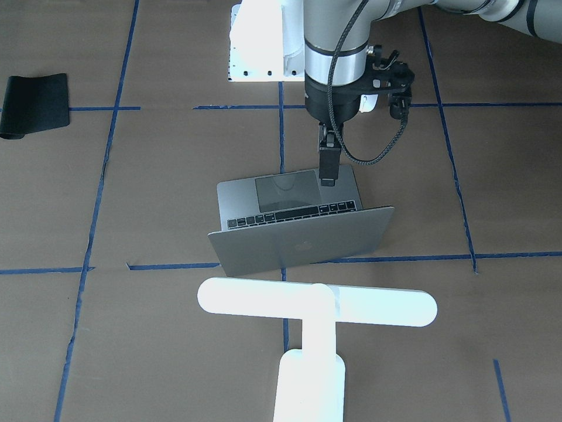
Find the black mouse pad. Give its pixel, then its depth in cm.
(37, 103), 97.0 cm
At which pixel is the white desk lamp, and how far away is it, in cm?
(310, 378), 42.3 cm
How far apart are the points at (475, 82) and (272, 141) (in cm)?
55.9
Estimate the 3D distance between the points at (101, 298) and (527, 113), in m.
1.067
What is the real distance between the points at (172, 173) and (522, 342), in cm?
81.2
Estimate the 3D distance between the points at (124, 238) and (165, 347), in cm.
24.5
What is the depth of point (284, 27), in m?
0.945
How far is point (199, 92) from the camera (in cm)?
101.2
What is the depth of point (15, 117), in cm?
94.7
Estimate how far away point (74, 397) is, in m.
0.720
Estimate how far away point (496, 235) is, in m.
0.882
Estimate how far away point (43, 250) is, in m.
0.822
